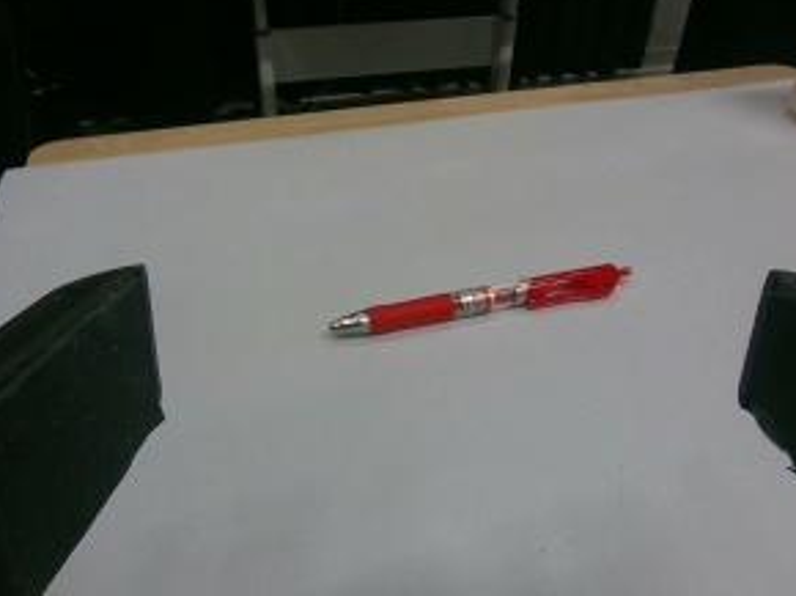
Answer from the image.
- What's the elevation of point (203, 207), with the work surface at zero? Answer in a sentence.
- Relative to the work surface, the height of point (203, 207) is 0 millimeters.
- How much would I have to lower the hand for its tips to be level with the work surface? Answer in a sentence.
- The fingertips are 102 millimeters off the work surface.
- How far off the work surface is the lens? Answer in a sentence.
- The camera is 172 millimeters above the work surface.
